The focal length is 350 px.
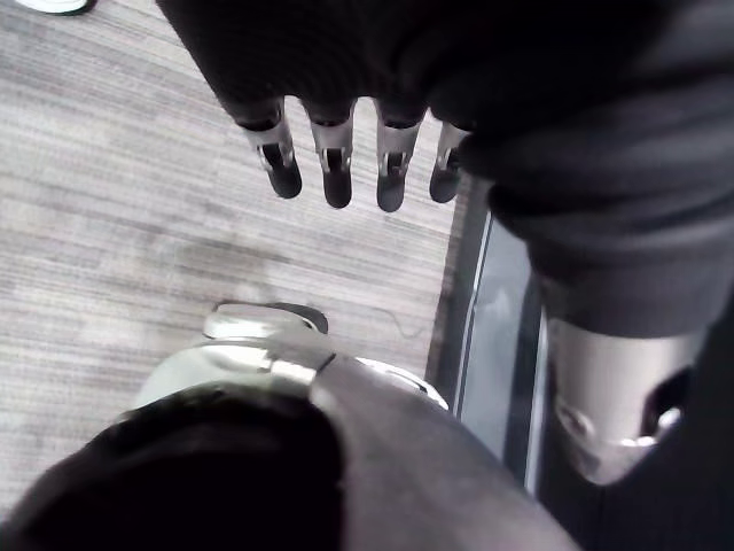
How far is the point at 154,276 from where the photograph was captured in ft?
1.833

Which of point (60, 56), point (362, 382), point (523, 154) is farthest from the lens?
point (60, 56)

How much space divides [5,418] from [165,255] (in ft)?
1.024

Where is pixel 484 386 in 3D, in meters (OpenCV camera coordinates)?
(0.181, 0.170, 0.587)

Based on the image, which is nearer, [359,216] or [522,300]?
[522,300]

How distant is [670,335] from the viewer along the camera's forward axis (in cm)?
6.8

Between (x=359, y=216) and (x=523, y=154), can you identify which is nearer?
(x=523, y=154)

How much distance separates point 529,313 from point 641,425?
0.588 metres

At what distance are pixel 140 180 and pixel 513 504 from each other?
0.668 metres

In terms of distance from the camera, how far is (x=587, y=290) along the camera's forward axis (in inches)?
2.70

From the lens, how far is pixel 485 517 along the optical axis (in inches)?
3.23

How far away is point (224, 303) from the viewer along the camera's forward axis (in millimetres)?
588

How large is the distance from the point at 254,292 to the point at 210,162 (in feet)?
0.766

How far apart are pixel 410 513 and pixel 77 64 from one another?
2.538ft

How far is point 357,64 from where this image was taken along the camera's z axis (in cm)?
8.2

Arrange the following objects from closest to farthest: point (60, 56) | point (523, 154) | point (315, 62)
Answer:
point (523, 154), point (315, 62), point (60, 56)

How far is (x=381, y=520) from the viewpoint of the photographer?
0.083 meters

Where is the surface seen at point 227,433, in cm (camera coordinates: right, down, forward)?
(-5.2, 5.2, 12.2)

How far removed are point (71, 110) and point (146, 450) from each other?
0.664 meters

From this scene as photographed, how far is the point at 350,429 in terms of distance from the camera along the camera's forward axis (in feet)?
0.366

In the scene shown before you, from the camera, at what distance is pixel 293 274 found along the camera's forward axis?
630mm

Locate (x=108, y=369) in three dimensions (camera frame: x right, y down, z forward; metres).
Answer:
(-0.409, 0.128, 0.531)

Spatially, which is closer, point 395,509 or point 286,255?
point 395,509
